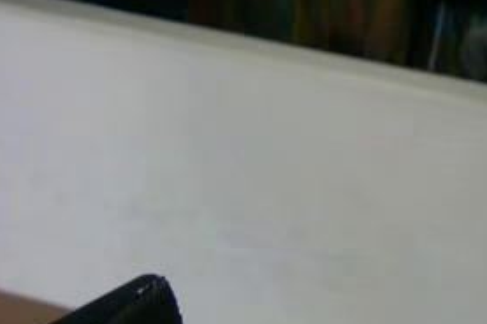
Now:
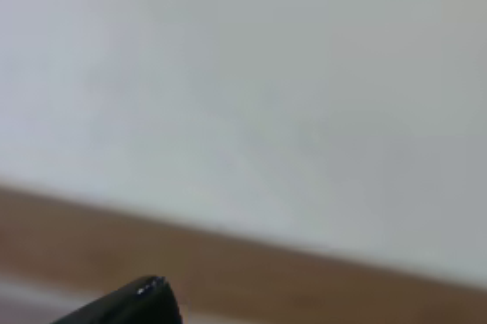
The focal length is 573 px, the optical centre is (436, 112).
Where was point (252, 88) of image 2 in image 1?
[276, 235]
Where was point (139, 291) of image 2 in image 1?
on the gripper
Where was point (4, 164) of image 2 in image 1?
[44, 297]
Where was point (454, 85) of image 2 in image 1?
[462, 238]
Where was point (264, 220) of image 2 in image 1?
out of view
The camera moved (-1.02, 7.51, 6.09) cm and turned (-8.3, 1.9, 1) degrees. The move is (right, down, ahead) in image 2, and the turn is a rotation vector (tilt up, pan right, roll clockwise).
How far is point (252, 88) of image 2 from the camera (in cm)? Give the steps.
Same point in image 1: (276, 235)
Lens distortion: small
With the camera's turn undone = (276, 235) rotated by (8.3, -1.9, -1) degrees = (260, 154)
Parallax in y = 154 - 88 = 66 px
Pixels from centre = 154 - 112 = 42 px
Depth = (focal length * move down - pixels from centre * move ahead) / parallax = (573 * 7.51 - 42 * 6.09) / 66 = (4303.23 - 255.78) / 66 = 4047.45 / 66 = 61.3 cm
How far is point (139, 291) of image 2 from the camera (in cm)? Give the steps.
Same point in image 1: it moves with the camera, so can't triangulate
Estimated depth ≈ 8.5 cm
